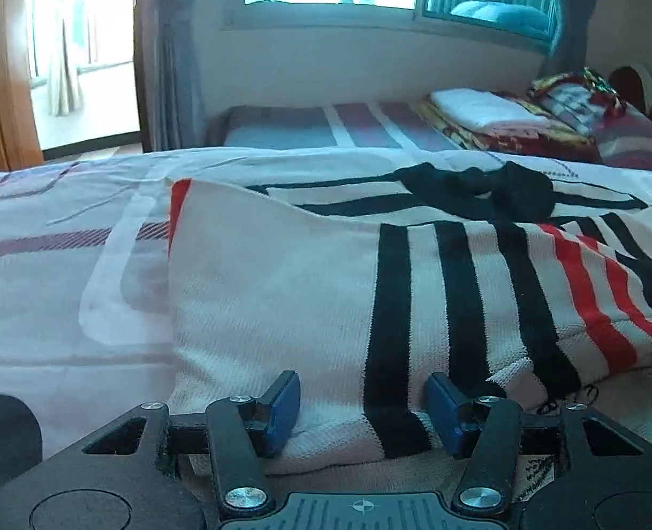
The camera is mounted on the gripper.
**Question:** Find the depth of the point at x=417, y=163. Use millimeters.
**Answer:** 345 mm

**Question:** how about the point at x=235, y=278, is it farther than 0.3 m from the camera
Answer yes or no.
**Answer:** No

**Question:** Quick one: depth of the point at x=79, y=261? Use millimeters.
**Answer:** 212 mm

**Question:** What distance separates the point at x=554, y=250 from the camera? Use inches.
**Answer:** 8.3 in

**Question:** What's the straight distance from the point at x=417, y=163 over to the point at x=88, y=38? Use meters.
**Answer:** 3.284 m

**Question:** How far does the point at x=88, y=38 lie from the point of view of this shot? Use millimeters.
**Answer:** 2347 mm

